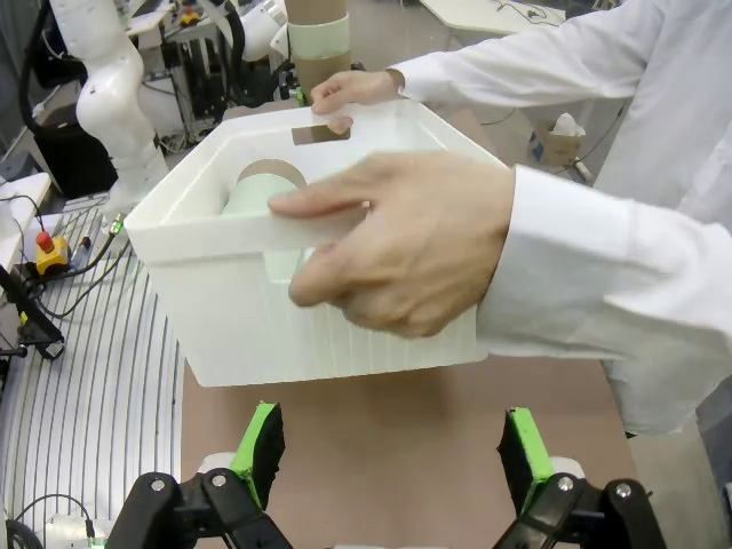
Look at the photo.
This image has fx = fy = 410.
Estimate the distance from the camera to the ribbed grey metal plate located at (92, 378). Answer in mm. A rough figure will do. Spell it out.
Six hundred fifty-seven millimetres
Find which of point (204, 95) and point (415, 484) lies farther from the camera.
Point (204, 95)
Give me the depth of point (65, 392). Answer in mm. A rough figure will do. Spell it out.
Six hundred thirty-four millimetres
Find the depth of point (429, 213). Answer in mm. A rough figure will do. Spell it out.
One hundred eighty-seven millimetres
